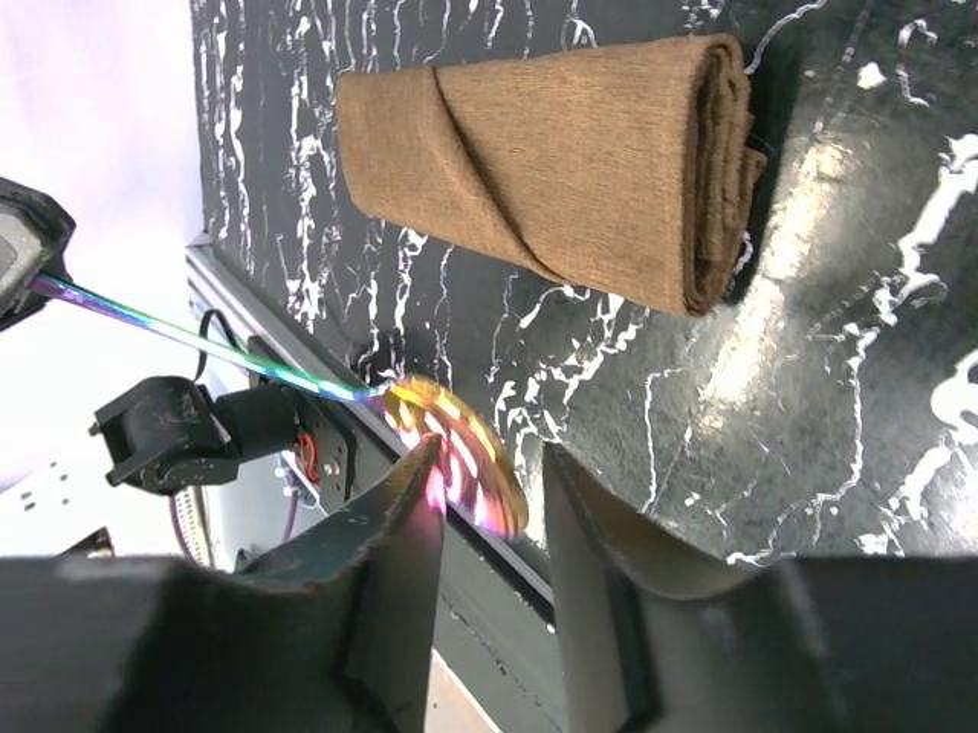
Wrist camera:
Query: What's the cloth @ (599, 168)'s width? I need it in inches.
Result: 3.5 in
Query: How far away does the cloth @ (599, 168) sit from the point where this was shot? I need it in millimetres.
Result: 224 mm
